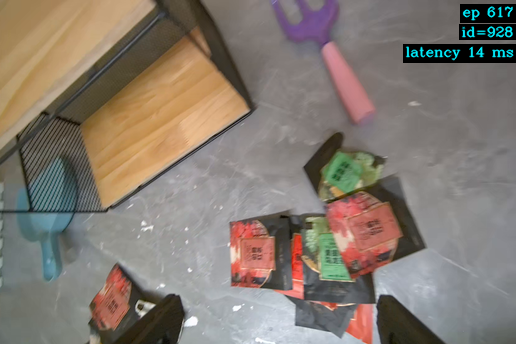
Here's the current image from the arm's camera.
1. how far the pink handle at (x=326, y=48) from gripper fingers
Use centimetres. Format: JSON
{"answer_cm": 27.3}
